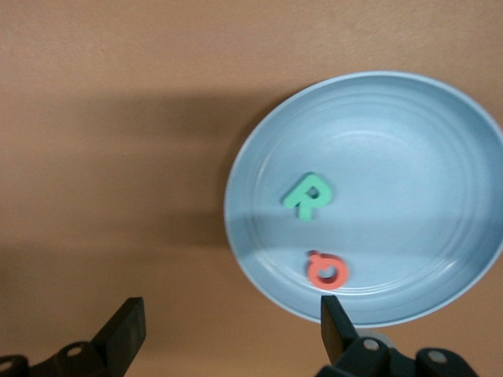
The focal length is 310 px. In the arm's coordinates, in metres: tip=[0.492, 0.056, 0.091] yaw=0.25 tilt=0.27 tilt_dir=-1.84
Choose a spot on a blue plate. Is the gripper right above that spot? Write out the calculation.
Blue plate: pixel (440, 140)
Where the gripper would land: (253, 229)
Gap right in the image ≈ 0.129 m
Gap up in the image ≈ 0.072 m
Image right, in the arm's axes = (cos(yaw), sin(yaw)) = (cos(0.25), sin(0.25)) = (0.969, 0.247)
Image up, in the arm's axes = (-sin(yaw), cos(yaw)) = (-0.247, 0.969)
Move = gap right × image right + gap up × image up = 0.129 × (0.969, 0.247) + 0.072 × (-0.247, 0.969) = (0.107, 0.102) m
New position = tip + move = (0.492, 0.056) + (0.107, 0.102) = (0.599, 0.158) m
Distance to move = √(0.107² + 0.102²) = 0.148 m
Lined up (within 0.02 m)? 0.148 ≥ 0.02, so no
